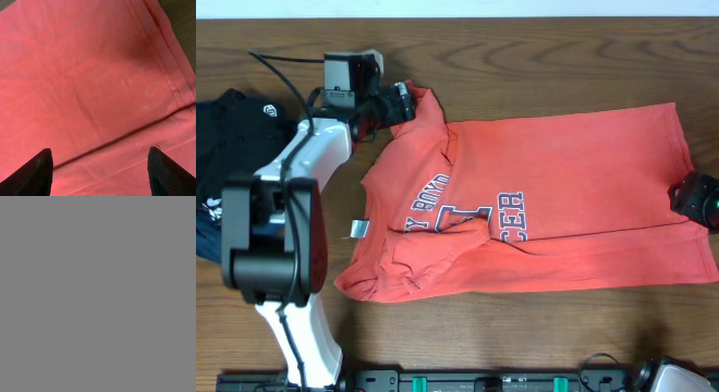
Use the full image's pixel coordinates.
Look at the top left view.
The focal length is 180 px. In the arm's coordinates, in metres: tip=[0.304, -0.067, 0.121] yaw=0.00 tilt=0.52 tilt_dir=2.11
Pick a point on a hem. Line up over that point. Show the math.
Hem: at (182, 87)
Going straight down, the gripper lands at: (129, 127)
Offset right in the picture ≈ 0.061 m
Offset up in the picture ≈ 0.048 m
Picture right, in the arm's axes = (cos(yaw), sin(yaw)) = (cos(0.00), sin(0.00)) = (1.000, 0.000)
Picture up, in the arm's axes = (-sin(yaw), cos(yaw)) = (0.000, 1.000)
Move = offset right * picture right + offset up * picture up = 0.061 * (1.000, 0.000) + 0.048 * (0.000, 1.000) = (0.061, 0.048) m
Goal = tip + move = (0.304, -0.067) + (0.061, 0.048) = (0.365, -0.019) m
Length of the move = sqrt(0.061^2 + 0.048^2) = 0.078 m
Lined up before moving (within 0.02 m)? 0.078 >= 0.02, so no
